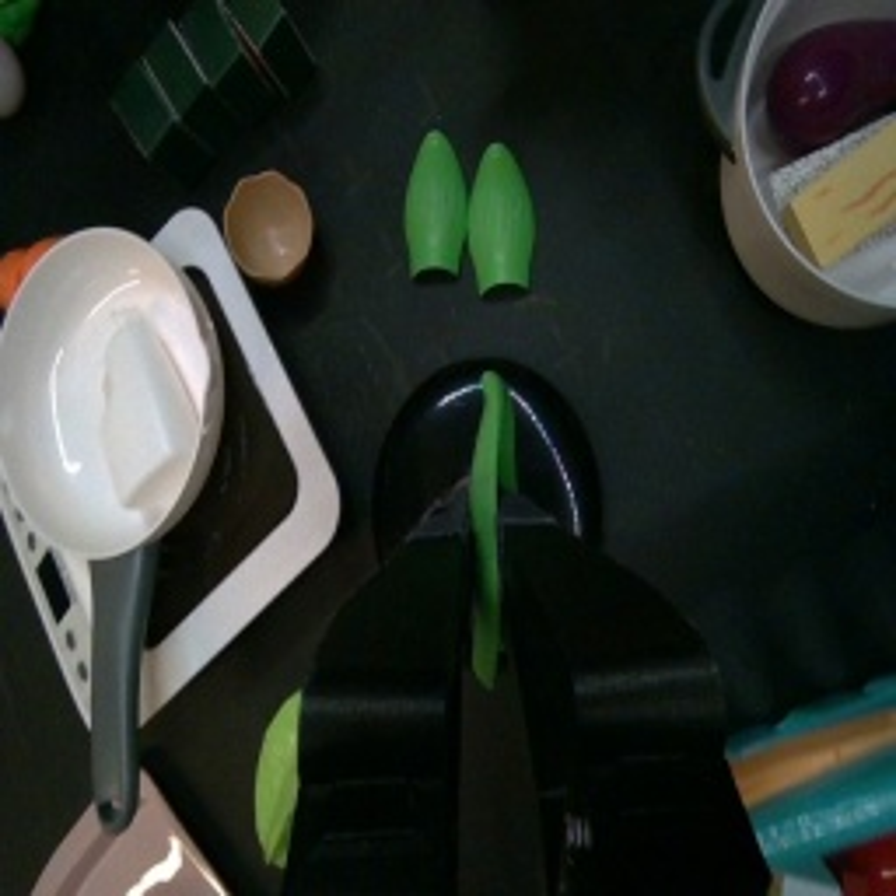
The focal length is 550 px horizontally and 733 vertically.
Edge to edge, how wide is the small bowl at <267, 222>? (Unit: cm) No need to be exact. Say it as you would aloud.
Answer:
Four centimetres
